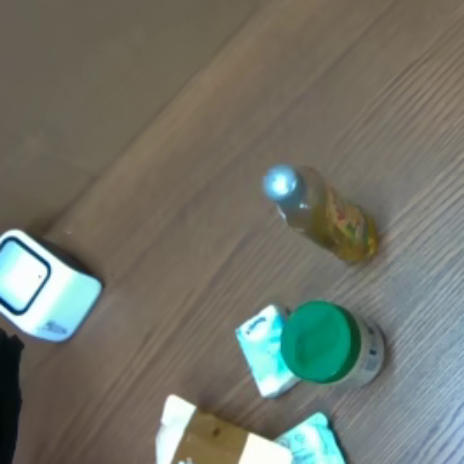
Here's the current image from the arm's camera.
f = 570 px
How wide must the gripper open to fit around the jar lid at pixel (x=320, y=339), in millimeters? about 69 mm
